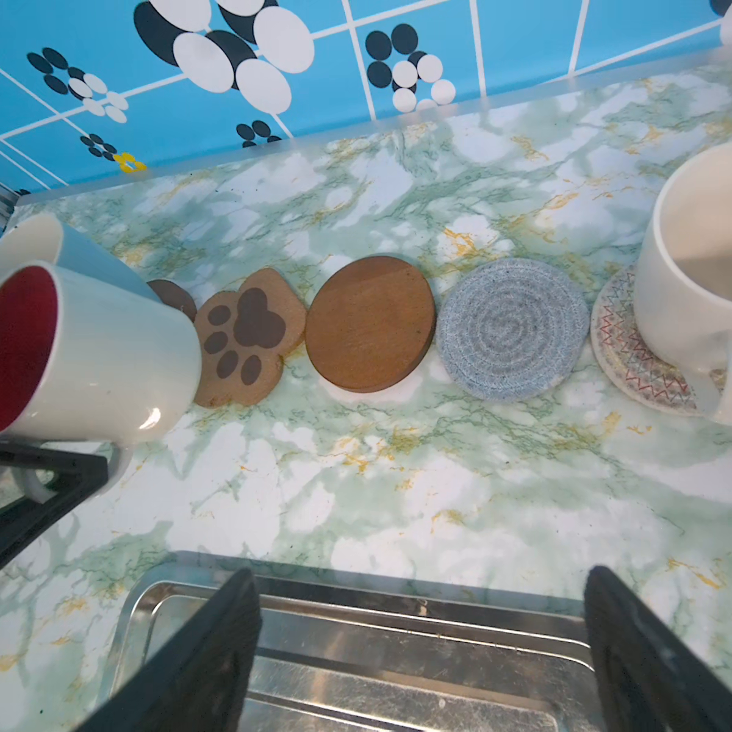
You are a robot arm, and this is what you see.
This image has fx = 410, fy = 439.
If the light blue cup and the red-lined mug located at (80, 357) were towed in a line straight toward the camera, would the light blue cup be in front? no
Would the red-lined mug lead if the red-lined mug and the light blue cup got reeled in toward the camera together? yes
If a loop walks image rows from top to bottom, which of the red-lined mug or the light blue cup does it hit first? the light blue cup
